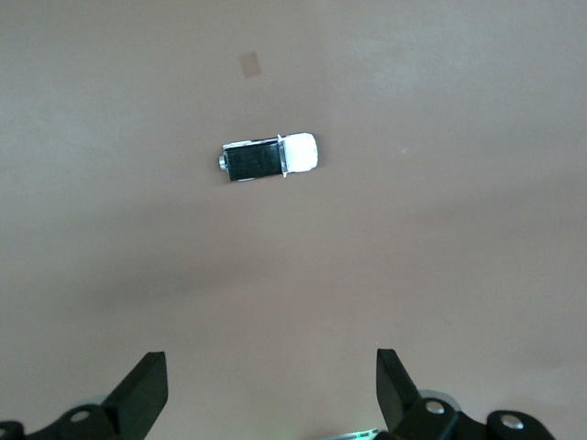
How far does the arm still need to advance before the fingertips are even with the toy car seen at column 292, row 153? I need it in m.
approx. 0.336 m
